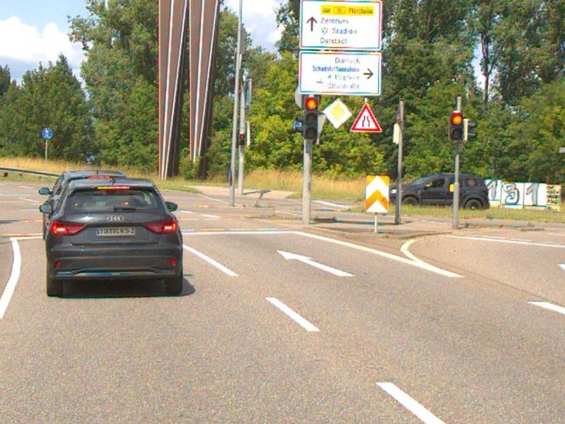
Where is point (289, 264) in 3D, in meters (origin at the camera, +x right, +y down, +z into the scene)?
(0.11, 0.80, 20.10)

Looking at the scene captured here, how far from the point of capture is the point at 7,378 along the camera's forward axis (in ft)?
30.5

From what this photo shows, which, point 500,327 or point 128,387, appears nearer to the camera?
point 128,387

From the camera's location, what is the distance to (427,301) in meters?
15.1

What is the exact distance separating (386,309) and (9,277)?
621 centimetres

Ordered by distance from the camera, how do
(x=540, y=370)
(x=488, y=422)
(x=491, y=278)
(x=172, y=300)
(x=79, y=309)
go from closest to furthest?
(x=488, y=422)
(x=540, y=370)
(x=79, y=309)
(x=172, y=300)
(x=491, y=278)

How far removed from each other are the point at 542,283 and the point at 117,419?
11.3 metres

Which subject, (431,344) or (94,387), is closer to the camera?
(94,387)

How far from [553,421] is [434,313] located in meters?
5.69

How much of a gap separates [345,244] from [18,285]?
372 inches

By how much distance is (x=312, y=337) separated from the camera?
11807 mm

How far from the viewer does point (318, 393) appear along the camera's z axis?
8.79 m

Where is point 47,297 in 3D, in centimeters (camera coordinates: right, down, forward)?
(-290, 101, 1507)

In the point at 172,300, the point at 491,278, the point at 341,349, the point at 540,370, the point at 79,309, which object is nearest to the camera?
the point at 540,370

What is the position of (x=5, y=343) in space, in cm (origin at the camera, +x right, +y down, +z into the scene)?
(-251, 114, 1103)

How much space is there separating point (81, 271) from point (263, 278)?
3426 mm

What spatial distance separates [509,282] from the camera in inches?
702

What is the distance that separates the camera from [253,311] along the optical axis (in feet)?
45.3

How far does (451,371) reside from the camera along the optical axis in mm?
9882

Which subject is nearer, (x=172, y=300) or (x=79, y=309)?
(x=79, y=309)

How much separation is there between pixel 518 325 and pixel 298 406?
16.9ft

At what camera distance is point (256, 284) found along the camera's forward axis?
16.7 m

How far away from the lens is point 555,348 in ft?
37.2
